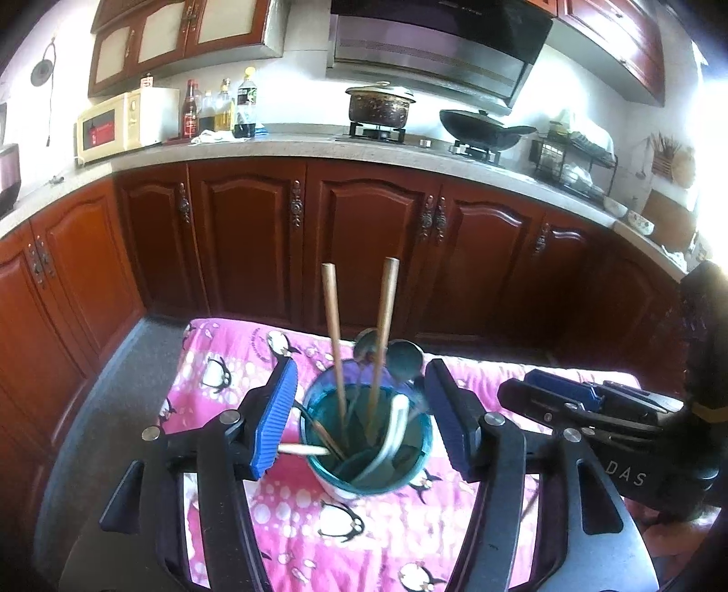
Query: Along the optical axis, what's the offset from the teal cup near (366, 456) to the dish rack near (573, 164)? I need it in centimeters. Roughly is fine.
Result: approx. 70 centimeters
Query: Along the optical axis, what's the offset from the white spoon near (394, 433) to the pot near (380, 107)? I need it in centimeters. Roughly is fine.
Result: approx. 54 centimeters
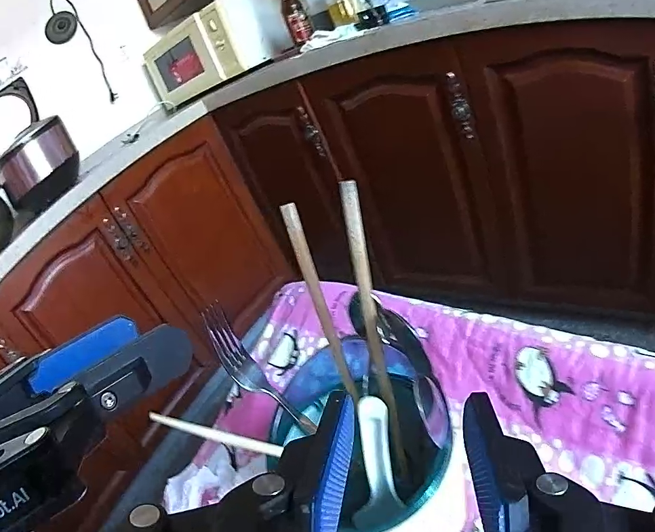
Query: Along the optical axis, what's the offset from pixel (479, 347) to pixel (485, 115)? I need it in centimeters. Roughly is fine.
Result: approx. 41 centimeters
Query: Along the optical axis, what's the offset from the white spoon near (374, 449) to pixel (546, 107)? I need it in centimeters. Roughly is fine.
Result: approx. 44 centimeters
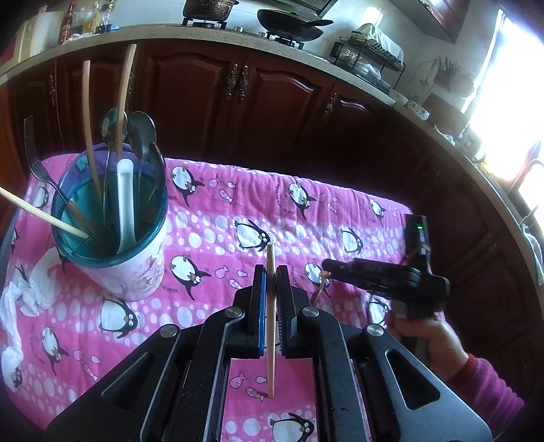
Query: Along the optical axis, what's the offset from the floral utensil holder near (112, 238) to pixel (346, 56)? I need it in centimeters. Roughly is fine.
Result: approx. 81 centimeters
Query: Along the optical axis, what's the offset from pixel (259, 198) to pixel (270, 156)? I need it in centimeters. Roughly is fine.
Result: approx. 65 centimeters
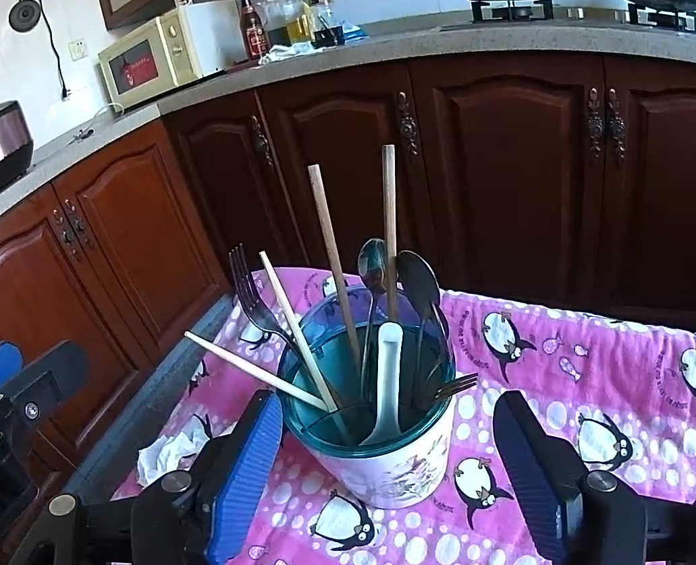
Query: Along the optical axis, what's the offset from pixel (100, 335) to pixel (219, 243)? I need it in centimeters. Roughly is fine.
Result: approx. 35 centimeters
Query: Along the optical axis, what's the offset from pixel (260, 452) to pixel (290, 204)? I need it in centimeters. Roughly is fine.
Result: approx. 103 centimeters
